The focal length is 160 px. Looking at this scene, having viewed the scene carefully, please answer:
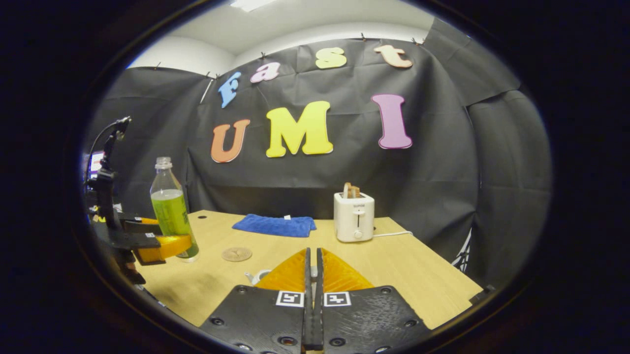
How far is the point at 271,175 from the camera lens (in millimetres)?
771

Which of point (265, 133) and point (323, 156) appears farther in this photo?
point (265, 133)

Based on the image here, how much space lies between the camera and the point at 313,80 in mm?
738

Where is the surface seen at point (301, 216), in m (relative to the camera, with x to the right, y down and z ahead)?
(-0.076, 0.192, 0.758)

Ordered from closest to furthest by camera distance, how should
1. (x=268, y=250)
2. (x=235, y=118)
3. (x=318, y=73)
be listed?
1. (x=268, y=250)
2. (x=318, y=73)
3. (x=235, y=118)

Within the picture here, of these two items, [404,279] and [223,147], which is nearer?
[404,279]

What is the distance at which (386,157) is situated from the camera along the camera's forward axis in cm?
63.4

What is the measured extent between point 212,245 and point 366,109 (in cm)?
89.5

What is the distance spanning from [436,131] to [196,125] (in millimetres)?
1656

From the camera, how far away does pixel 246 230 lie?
576 millimetres

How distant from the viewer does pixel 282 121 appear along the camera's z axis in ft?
2.518

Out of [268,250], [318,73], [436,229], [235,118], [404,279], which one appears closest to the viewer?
[404,279]

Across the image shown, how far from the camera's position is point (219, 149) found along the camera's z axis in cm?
86.4

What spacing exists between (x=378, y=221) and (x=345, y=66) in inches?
39.44

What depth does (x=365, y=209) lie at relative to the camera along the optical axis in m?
0.461

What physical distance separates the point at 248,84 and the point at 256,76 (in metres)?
0.092

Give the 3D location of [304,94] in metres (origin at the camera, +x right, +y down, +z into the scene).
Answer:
(-0.072, -0.551, 0.744)

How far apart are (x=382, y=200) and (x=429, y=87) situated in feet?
2.460

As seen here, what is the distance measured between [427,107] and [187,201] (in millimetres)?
1740

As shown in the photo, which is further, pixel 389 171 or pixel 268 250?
pixel 389 171

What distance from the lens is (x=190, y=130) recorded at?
3.112ft

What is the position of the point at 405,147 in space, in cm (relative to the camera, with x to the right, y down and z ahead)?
(38.1, -17.1, 58.8)

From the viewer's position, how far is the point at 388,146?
61.1 centimetres
